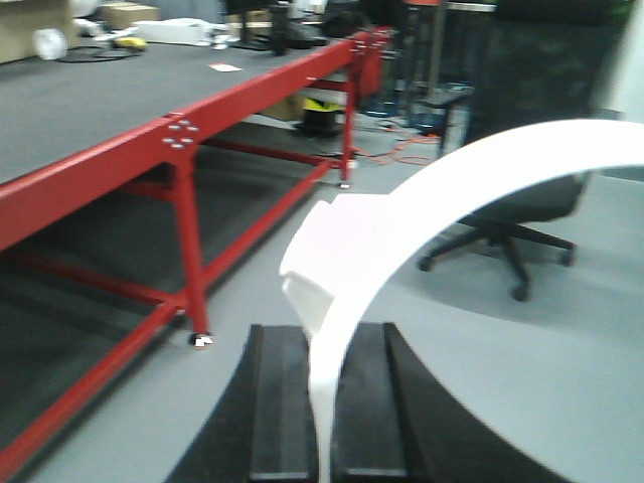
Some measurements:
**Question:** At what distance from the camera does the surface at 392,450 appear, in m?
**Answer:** 0.078 meters

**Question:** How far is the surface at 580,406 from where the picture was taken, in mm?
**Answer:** 1454 millimeters

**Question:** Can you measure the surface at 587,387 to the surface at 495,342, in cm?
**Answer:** 28.9 centimeters

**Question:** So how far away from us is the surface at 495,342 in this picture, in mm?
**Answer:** 1686 millimeters

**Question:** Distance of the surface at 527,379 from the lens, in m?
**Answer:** 1.545 meters

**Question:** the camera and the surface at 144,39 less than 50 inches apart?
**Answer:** no

